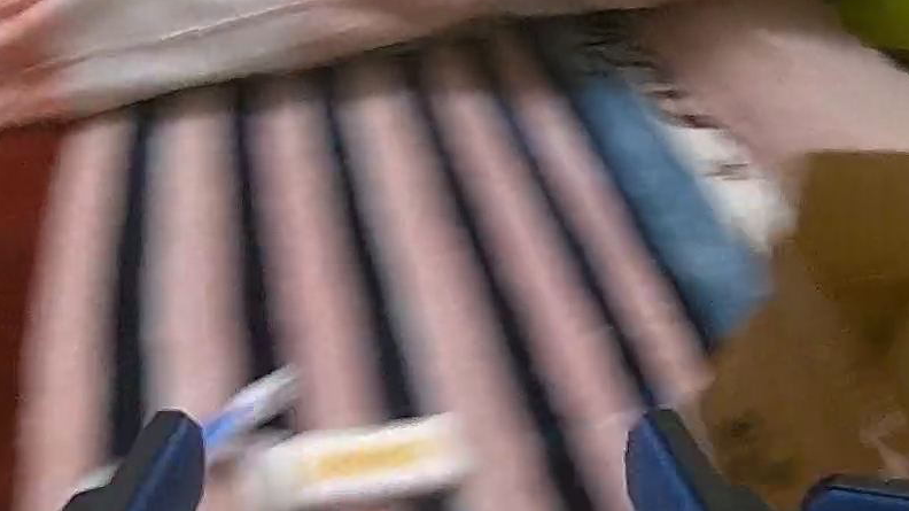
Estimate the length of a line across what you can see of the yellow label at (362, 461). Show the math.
Actual span ≈ 5.9 cm
Opposite edges: (303, 472), (431, 449)
Span in the image = √((431 - 303)² + (472 - 449)²) = 130 px
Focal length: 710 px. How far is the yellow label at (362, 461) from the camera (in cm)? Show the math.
Distance from the camera = focal length · actual span / span in the image = 710 · 5.9 / 130 = 32.2 cm
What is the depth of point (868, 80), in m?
0.558
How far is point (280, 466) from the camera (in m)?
0.299
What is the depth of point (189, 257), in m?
0.382
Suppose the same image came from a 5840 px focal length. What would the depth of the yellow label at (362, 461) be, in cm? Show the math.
Distance from the camera = focal length · actual span / span in the image = 5840 · 5.9 / 130 = 265.0 cm
